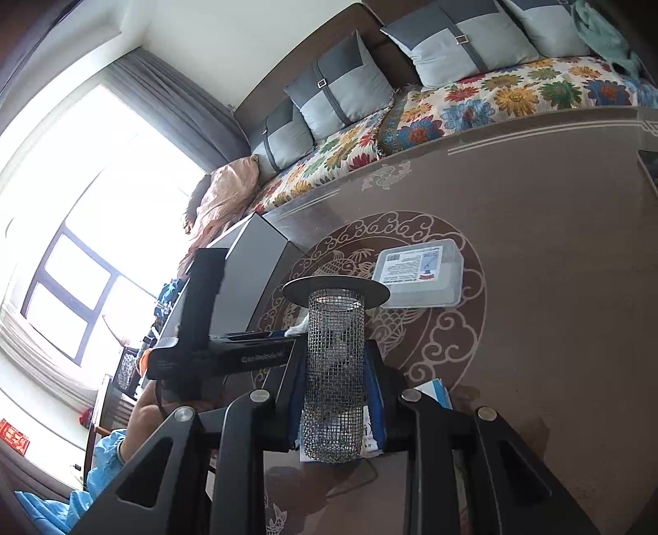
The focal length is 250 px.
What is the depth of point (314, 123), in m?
1.21
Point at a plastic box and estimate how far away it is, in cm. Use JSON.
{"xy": [421, 275], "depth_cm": 22.4}
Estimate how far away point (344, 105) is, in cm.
103.9
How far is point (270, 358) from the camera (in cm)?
18.3
